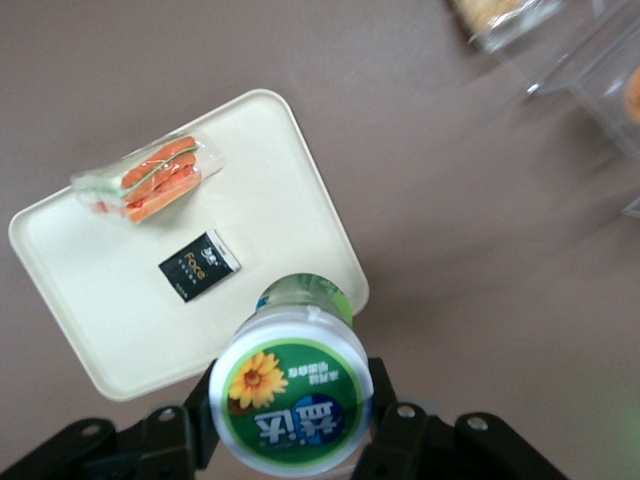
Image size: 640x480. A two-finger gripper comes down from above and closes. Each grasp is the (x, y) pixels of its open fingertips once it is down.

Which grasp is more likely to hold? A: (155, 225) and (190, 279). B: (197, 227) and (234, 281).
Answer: B

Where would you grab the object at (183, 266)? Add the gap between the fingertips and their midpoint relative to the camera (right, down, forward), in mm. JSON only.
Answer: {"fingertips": [[183, 237], [221, 289]], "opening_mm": 75, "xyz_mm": [-141, 27, 448]}

